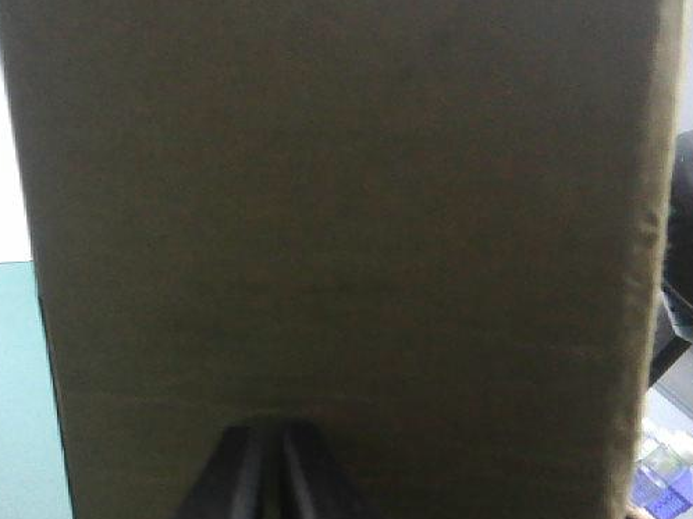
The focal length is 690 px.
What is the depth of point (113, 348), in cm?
11.9
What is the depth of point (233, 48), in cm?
10.1
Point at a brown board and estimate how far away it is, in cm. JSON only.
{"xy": [338, 231], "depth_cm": 10.5}
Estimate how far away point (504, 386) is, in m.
0.105
